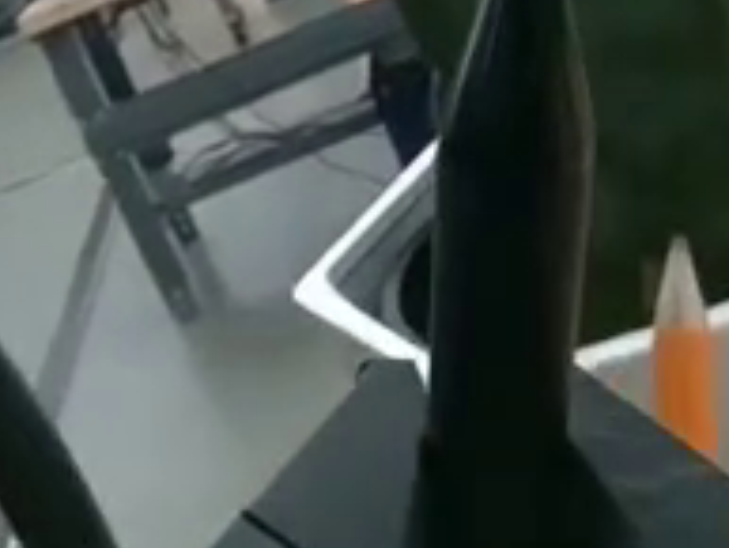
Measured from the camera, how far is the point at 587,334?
230 millimetres

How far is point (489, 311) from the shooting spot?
0.272 ft

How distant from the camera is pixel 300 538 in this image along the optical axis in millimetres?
73

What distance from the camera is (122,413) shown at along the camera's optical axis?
265.4cm

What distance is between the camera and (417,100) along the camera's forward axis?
259.5cm

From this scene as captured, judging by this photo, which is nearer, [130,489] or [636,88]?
[636,88]

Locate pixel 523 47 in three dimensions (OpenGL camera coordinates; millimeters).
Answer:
(10, 15, -79)

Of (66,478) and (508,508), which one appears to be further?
(66,478)

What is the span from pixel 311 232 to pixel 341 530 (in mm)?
3097

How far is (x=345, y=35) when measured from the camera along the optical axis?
9.141ft

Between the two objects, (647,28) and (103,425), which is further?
(103,425)

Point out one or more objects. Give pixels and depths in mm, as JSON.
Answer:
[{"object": "black pen", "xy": [477, 462], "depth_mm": 86}]

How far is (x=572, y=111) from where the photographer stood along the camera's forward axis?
0.263ft

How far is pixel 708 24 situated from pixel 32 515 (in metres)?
0.192

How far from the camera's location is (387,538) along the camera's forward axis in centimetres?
7.3

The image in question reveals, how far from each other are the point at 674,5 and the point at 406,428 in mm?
142

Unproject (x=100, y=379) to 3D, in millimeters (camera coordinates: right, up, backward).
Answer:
(-614, -244, -2866)

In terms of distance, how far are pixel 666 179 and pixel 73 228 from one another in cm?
393.5
